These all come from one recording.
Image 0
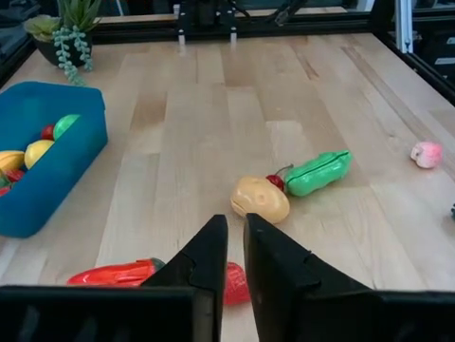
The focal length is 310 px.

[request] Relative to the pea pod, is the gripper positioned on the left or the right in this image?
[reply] left
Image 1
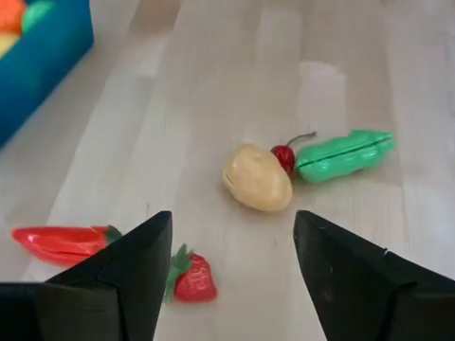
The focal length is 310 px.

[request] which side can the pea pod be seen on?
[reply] right
